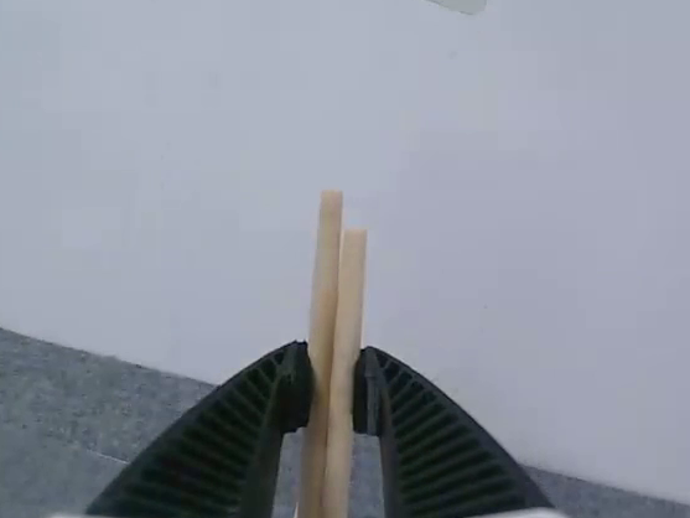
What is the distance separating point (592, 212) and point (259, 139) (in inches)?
9.57

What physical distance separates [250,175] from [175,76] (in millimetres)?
84

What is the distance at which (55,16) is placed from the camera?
15.10 inches

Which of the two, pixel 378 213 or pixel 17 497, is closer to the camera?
pixel 17 497

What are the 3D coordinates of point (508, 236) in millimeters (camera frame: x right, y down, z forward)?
(121, -17, 407)

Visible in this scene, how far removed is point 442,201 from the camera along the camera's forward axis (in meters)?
0.402

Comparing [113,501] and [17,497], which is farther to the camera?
[17,497]

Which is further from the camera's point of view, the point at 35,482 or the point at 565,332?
the point at 565,332

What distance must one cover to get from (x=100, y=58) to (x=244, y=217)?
14.5cm

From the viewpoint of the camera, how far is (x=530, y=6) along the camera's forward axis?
349mm

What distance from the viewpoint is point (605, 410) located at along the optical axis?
45.6 cm

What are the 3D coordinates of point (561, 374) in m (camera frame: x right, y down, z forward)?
(0.176, 0.094, 0.449)

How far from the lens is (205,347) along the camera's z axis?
48.6 centimetres

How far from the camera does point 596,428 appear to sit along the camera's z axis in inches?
18.14

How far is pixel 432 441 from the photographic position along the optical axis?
9.5 centimetres

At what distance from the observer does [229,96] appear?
1.283 feet

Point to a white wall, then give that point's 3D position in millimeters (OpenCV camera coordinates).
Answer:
[150, 125], at (-139, -96, 407)

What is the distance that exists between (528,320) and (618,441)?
5.39 inches
